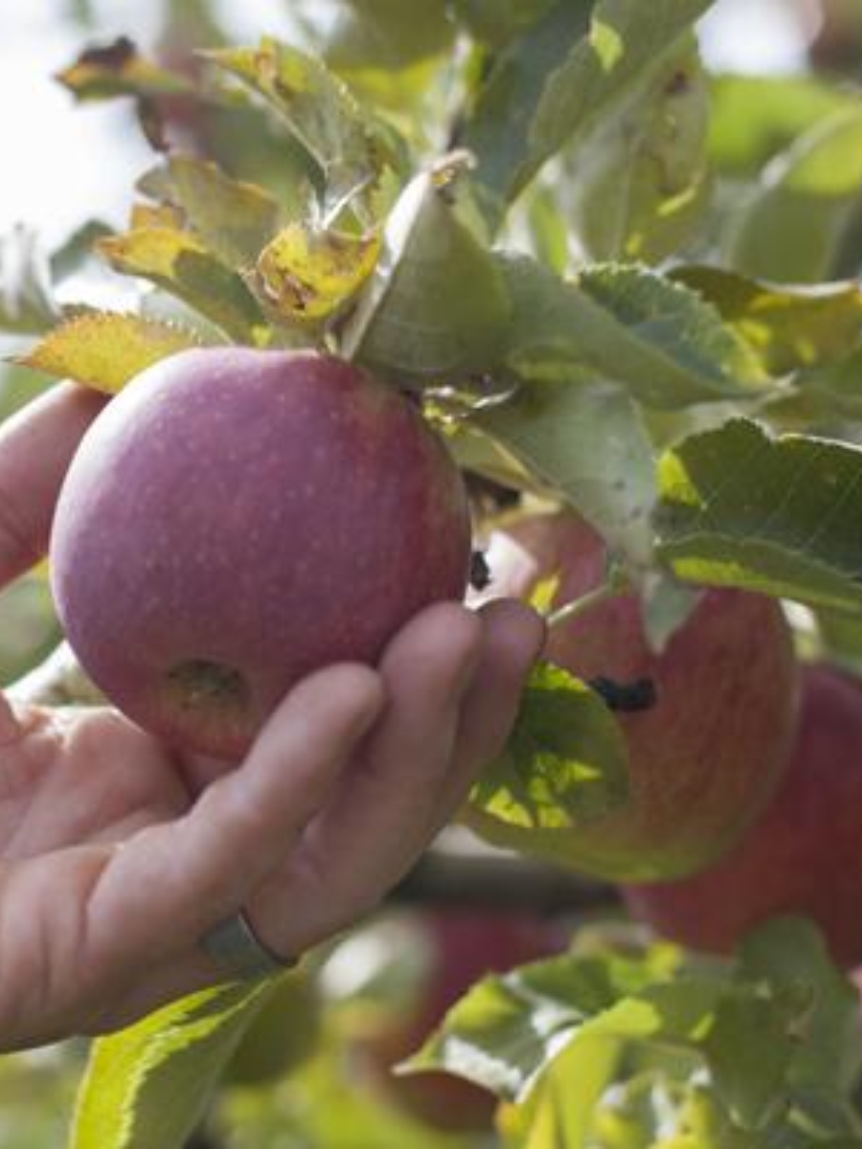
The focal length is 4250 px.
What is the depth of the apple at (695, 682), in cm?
84.2
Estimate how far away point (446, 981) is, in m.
1.327
